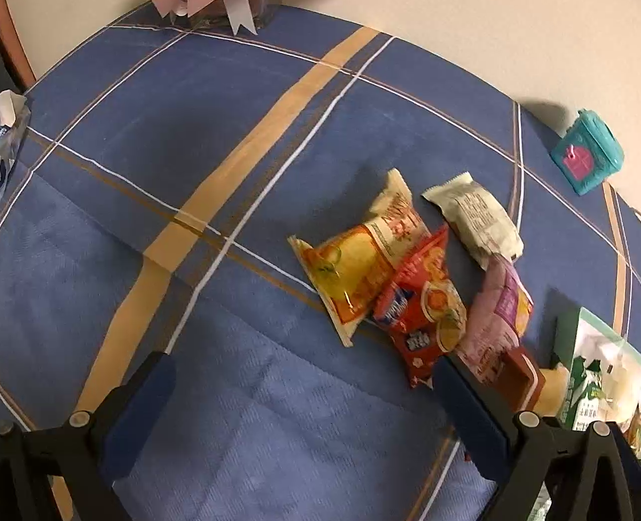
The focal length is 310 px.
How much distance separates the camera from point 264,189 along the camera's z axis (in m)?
0.21

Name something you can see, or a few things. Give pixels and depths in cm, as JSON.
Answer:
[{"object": "red bag", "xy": [422, 313], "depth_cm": 15.2}, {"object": "yellow bag", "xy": [363, 264], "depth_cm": 16.5}, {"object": "pale wrapper", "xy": [477, 219], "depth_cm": 21.5}]

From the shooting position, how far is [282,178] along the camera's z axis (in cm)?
22.0

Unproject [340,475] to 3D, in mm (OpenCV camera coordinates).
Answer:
(15, 131, 153)

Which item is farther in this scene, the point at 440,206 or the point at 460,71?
the point at 460,71

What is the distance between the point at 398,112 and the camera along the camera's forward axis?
265 millimetres

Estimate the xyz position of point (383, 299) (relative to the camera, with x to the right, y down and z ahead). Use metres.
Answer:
(0.031, 0.019, 0.146)

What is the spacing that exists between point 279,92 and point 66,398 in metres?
0.31

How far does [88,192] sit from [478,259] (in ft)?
1.03

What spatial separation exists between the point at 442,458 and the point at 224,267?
19.6 cm

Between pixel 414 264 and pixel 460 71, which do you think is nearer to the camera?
pixel 414 264

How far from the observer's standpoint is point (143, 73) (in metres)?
0.25

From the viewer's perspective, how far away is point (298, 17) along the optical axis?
33.1 cm

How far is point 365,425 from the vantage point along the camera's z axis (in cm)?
16.7

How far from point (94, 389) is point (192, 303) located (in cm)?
9.3

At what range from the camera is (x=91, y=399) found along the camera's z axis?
0.14 metres

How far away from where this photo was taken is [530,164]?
276mm

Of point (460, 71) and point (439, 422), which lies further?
point (460, 71)
